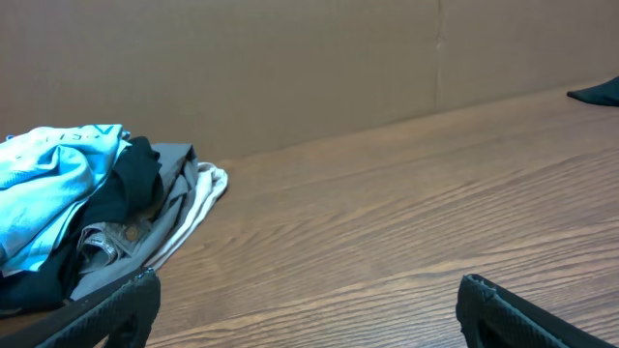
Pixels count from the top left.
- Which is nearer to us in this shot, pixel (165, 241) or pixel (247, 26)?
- Pixel (165, 241)
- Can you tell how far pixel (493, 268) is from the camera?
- 11.8 in
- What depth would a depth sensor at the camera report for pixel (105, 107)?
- 20.7 in
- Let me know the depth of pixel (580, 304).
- 10.1 in
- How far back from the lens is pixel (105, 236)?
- 12.3 in
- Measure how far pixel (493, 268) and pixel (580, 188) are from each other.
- 7.5 in
